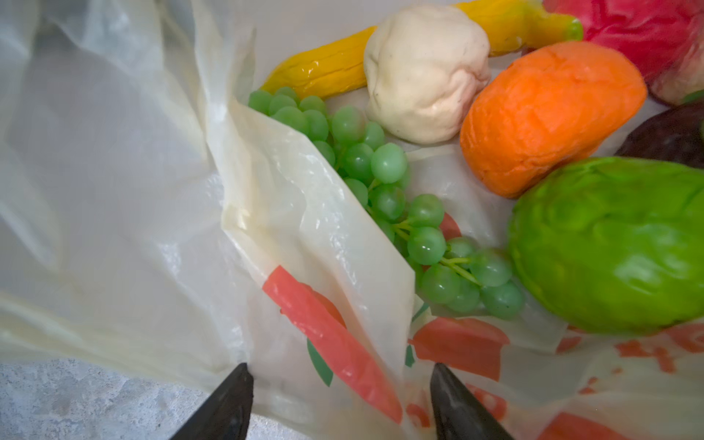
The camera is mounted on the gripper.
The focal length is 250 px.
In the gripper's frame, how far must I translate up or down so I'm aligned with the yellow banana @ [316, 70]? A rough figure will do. The TCP, moving up or down in gripper coordinates to center on the yellow banana @ [316, 70], needs to go 10 centimeters up.
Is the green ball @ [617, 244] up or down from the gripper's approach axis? In the gripper's own frame, pointing straight at the green ball @ [617, 244] requires the gripper to move up.
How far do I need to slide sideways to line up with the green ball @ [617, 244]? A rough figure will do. 10 centimeters right to line up with the green ball @ [617, 244].
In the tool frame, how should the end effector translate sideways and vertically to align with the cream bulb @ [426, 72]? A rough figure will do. In the tool frame, pointing the fingers straight at the cream bulb @ [426, 72] calls for a shift of 4 centimeters right and 10 centimeters up.
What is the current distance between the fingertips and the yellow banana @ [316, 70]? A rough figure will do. It's 17 centimeters.
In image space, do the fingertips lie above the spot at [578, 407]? Yes.
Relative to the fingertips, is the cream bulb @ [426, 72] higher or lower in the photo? The cream bulb @ [426, 72] is higher in the photo.
